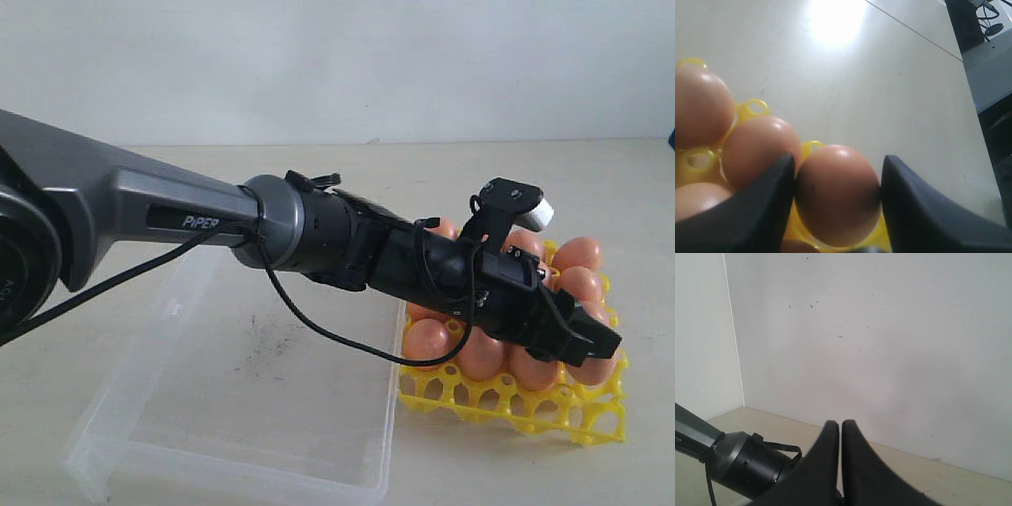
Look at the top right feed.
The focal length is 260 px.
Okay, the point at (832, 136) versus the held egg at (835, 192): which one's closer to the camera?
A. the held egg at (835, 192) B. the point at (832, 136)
A
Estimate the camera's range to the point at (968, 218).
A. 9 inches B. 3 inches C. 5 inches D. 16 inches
B
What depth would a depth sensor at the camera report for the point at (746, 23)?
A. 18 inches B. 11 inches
B
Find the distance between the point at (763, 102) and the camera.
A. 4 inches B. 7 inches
B
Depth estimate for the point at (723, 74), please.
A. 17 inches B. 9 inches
B
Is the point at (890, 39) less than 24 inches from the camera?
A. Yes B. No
A
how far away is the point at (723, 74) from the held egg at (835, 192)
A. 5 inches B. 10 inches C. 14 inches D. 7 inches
D
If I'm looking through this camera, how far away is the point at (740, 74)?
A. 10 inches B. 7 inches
A
